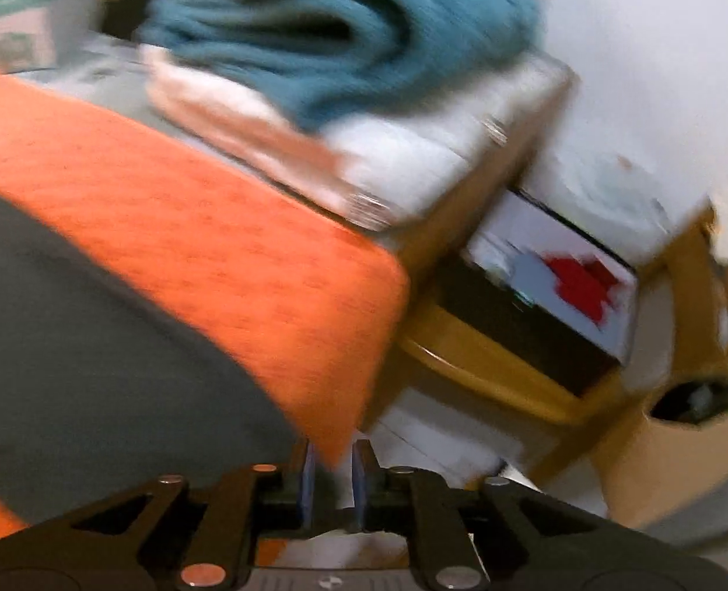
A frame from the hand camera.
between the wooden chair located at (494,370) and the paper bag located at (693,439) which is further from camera The wooden chair.
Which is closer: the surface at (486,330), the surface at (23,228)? The surface at (23,228).
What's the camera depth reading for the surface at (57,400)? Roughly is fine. Approx. 17 cm.
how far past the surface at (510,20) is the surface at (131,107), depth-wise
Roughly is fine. Approx. 11 cm.
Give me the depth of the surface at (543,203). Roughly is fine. Approx. 76 cm.
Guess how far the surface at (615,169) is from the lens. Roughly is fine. Approx. 71 cm.
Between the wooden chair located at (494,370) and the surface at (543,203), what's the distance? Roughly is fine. Approx. 34 cm.
